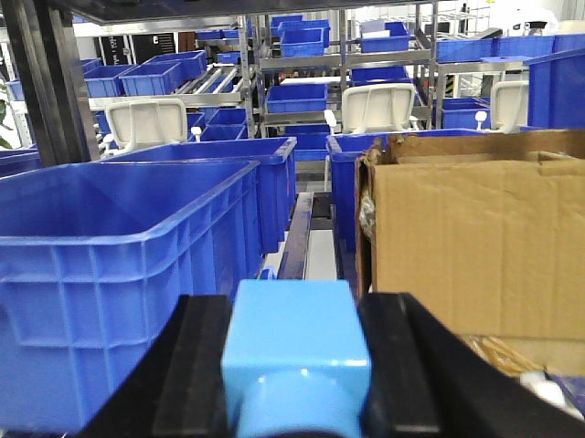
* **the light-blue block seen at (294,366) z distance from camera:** 8.4 centimeters.
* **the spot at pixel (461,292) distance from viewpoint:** 40.0 centimeters.
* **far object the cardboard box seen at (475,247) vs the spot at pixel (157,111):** The spot at pixel (157,111).
